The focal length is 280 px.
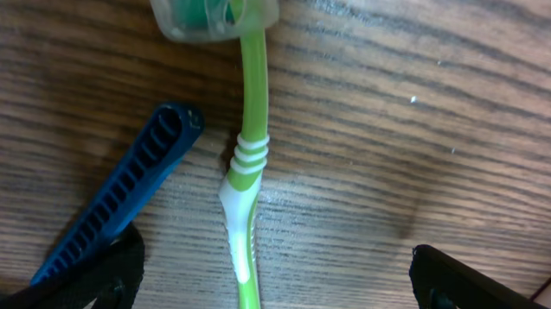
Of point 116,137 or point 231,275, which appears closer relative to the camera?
point 116,137

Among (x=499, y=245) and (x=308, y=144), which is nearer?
(x=308, y=144)

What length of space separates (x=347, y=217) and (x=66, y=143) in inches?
3.42

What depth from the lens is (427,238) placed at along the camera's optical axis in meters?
0.103

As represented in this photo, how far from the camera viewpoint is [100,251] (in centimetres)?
8.1

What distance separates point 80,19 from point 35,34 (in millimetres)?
11

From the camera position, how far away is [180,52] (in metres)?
0.067

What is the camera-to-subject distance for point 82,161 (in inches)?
3.10

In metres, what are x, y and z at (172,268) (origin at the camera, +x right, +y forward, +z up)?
(-0.037, 0.100, -0.041)

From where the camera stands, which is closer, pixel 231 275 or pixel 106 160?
pixel 106 160

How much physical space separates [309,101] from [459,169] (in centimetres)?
5.5

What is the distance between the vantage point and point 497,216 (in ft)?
0.328

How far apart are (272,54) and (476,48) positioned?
0.053 m

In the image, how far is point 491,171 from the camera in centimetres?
9.0

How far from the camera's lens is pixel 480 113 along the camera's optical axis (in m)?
0.080

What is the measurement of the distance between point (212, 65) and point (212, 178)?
3.3 cm

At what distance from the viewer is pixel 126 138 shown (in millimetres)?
76

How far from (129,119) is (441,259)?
9.5 cm

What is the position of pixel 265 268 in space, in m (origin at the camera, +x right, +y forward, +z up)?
(-0.004, 0.104, -0.042)

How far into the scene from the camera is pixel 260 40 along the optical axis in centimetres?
6.6

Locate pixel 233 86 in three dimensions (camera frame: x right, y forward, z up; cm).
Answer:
(-1.1, 7.2, 1.7)
